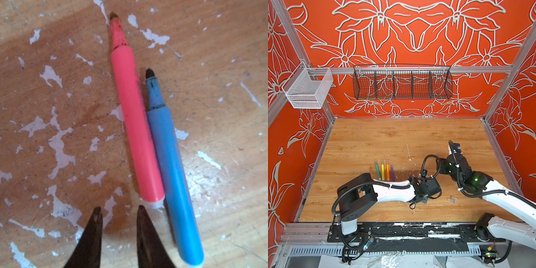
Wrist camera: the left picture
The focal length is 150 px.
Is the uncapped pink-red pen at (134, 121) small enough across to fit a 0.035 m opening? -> Yes.
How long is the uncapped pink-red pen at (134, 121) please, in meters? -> It's 0.12 m long.
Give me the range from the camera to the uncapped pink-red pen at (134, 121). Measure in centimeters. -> Looks like 10 cm.
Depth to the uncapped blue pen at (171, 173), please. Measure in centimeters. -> It's roughly 9 cm from the lens.
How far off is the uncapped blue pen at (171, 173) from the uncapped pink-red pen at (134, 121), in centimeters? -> Roughly 4 cm.
